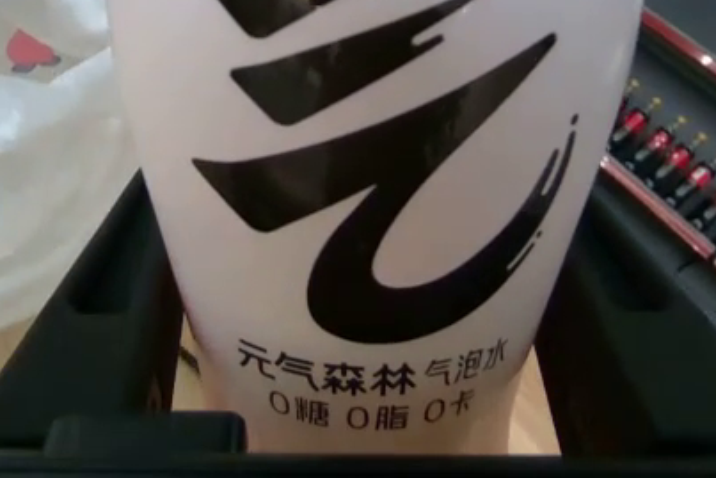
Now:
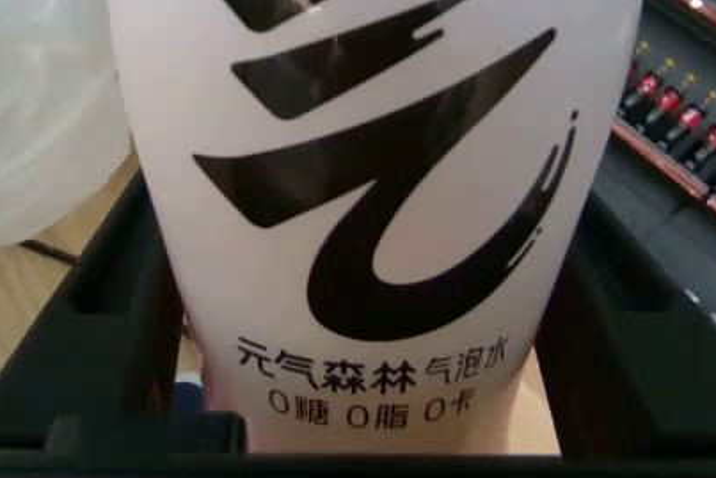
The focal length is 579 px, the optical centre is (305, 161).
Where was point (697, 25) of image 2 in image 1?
[707, 83]
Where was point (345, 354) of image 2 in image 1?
moved
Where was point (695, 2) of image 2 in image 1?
[705, 59]
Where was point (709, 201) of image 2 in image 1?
out of view
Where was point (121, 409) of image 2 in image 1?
on the gripper
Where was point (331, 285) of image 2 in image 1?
on the gripper
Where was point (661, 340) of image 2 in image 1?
on the gripper
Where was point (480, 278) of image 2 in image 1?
on the gripper
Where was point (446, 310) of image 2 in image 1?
on the gripper
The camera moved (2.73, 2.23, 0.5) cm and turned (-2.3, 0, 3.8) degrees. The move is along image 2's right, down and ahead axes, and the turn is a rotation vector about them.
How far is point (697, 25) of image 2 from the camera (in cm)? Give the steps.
In image 1: (707, 83)
Lens distortion: small
Without the rotation = (707, 83) rotated by (2.3, 0, -3.8) degrees = (703, 32)
Disparity in y = 32 - 25 = 7 px, too small to triangulate
Depth by eye ~ 154.6 cm
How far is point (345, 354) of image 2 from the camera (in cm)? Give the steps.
In image 1: it moved, so can't triangulate
Depth by eye ~ 7.8 cm
